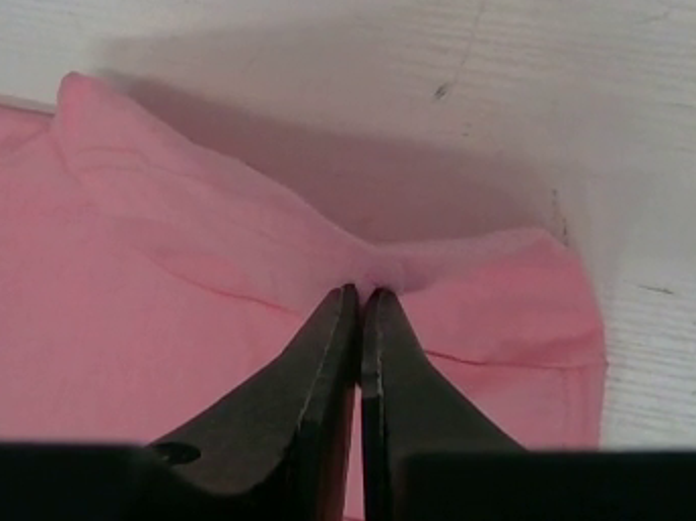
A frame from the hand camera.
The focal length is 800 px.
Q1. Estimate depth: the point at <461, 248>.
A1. ~0.270 meters

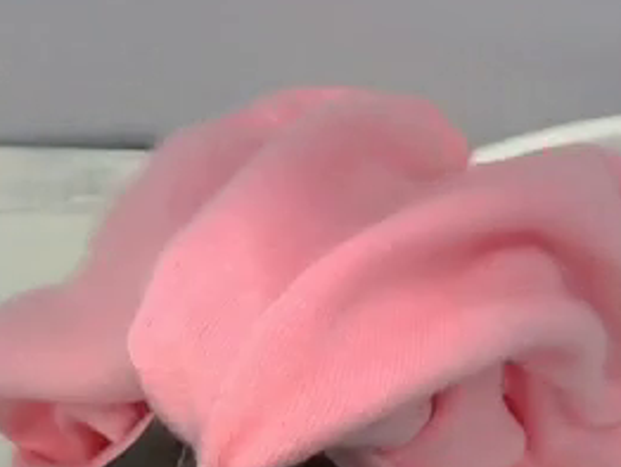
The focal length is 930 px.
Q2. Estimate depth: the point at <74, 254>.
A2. ~0.606 meters

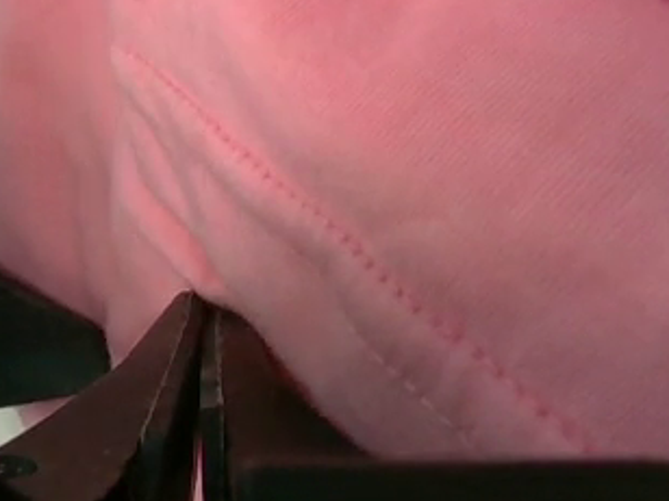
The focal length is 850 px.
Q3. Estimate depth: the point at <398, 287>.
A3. ~0.100 meters

